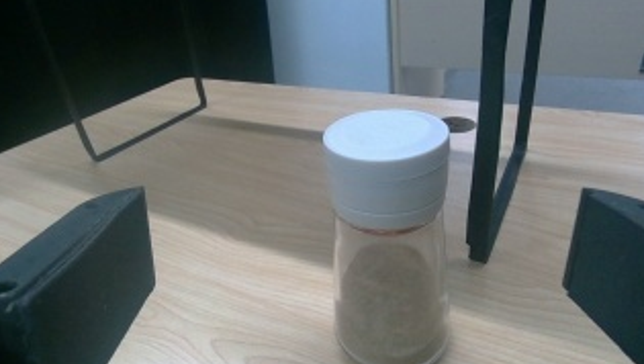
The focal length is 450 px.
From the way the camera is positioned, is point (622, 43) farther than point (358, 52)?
No

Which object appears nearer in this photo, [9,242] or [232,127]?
[9,242]

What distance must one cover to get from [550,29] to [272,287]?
1607 millimetres

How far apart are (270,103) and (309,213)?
1.372ft

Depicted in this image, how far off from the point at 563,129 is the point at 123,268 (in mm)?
652

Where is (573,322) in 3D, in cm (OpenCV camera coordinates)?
(18.1, 10.1, 32.1)

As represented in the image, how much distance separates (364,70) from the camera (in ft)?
6.784

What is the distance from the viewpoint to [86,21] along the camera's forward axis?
133.4 cm

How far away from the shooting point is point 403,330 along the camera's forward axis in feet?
0.928

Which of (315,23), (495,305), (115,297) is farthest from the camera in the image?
(315,23)

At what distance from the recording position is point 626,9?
56.98 inches

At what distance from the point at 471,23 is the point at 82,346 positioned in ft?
6.144

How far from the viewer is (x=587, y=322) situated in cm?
32.0

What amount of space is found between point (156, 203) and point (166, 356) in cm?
25.4

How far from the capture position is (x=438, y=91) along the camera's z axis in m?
2.464

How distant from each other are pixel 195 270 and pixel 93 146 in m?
0.426

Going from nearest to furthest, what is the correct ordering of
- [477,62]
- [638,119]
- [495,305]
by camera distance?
[495,305], [638,119], [477,62]

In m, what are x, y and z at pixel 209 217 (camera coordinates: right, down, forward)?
(-0.128, 0.041, 0.507)

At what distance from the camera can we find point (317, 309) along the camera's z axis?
36.3 cm

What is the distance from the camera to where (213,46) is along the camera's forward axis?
1.799 metres

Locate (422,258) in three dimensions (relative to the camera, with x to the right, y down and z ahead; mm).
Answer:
(60, 46, 266)

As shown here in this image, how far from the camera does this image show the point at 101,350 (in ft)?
0.251

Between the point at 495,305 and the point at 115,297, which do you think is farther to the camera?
the point at 495,305
